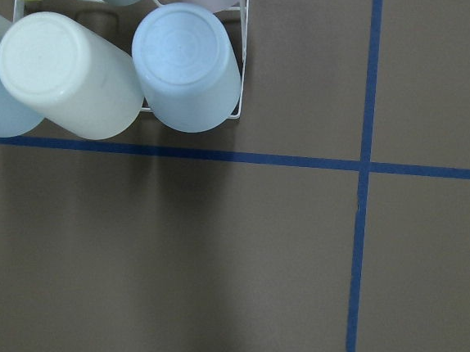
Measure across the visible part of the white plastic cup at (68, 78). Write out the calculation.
Physical size ≈ 6.0 cm
Edge pixels: (45, 117), (96, 34)
Size in pixels = √((96 − 45)² + (117 − 34)²) = 97 px
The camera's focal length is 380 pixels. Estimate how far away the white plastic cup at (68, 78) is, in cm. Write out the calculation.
Distance from the camera = focal length × physical size / size in pixels = 380 × 6.0 / 97 = 23.5 cm
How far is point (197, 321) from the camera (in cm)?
37.4
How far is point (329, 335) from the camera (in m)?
0.37
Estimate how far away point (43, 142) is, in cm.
38.0
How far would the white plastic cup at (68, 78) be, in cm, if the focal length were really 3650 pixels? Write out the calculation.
Distance from the camera = focal length × physical size / size in pixels = 3650 × 6.0 / 97 = 225.8 cm
